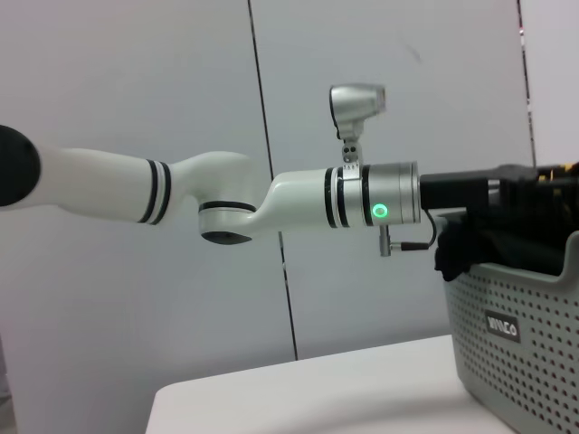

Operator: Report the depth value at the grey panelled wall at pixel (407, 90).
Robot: around 0.814 metres
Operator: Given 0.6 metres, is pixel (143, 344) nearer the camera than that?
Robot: no
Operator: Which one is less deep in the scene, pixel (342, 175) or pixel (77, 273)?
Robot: pixel (342, 175)
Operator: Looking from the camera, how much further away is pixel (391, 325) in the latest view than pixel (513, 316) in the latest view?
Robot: around 0.376 metres
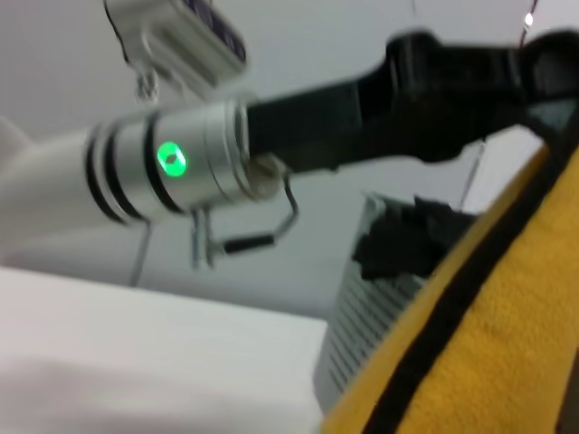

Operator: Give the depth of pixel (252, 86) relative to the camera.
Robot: around 0.646 metres
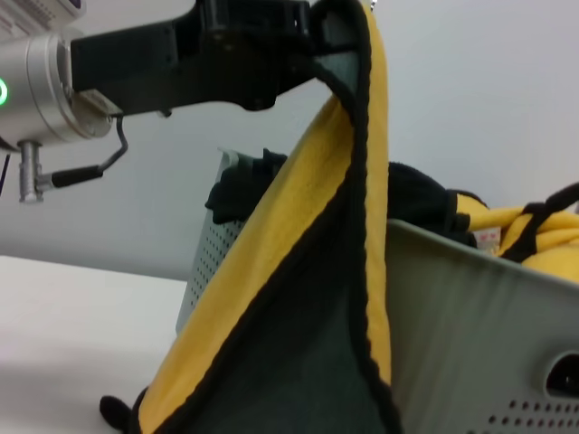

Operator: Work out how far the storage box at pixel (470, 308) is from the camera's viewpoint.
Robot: around 0.290 metres
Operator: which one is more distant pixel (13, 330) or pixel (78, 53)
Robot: pixel (13, 330)
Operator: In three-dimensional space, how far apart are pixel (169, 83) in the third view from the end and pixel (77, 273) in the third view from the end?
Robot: around 0.293 metres
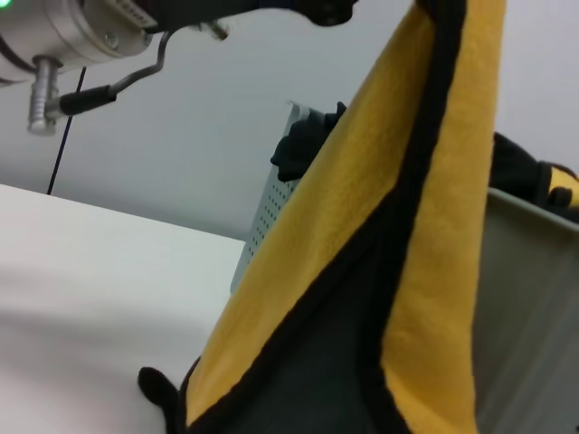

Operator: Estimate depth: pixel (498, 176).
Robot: around 0.447 metres
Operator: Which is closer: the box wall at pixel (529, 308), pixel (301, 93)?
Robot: the box wall at pixel (529, 308)
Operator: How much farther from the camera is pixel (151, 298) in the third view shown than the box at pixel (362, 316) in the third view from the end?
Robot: 0.214 metres
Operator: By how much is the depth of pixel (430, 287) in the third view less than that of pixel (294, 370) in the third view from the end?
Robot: 0.269 metres
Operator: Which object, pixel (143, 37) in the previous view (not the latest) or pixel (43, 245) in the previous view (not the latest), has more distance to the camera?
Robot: pixel (43, 245) in the previous view (not the latest)
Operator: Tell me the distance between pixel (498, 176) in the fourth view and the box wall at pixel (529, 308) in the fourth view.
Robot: around 0.213 metres
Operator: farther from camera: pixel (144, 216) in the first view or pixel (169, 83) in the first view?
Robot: pixel (169, 83) in the first view
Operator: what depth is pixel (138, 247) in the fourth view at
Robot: around 0.583 metres
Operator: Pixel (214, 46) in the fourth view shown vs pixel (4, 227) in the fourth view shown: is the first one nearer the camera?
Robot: no
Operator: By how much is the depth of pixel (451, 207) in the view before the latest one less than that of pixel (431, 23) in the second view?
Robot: 0.203 metres
